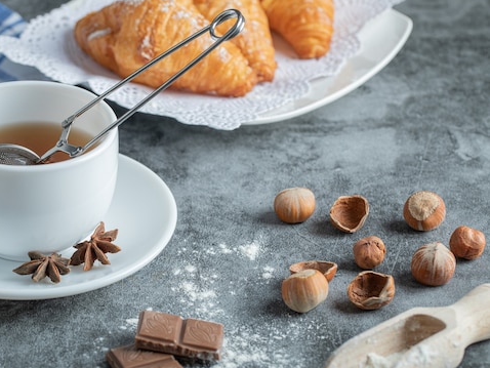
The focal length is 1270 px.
Q1. I'm wondering how far the white teacup at (10, 188) is from the star anise pod at (44, 267). Answer in m. Return JSON.
A1. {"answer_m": 0.042}

Q2. Need to know how long the star anise pod at (44, 267) is before moving on. Answer in m. Return JSON.
A2. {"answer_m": 0.025}

Q3. Estimate the actual length of the chocolate piece at (178, 335). Answer in m. Return JSON.
A3. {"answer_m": 0.038}

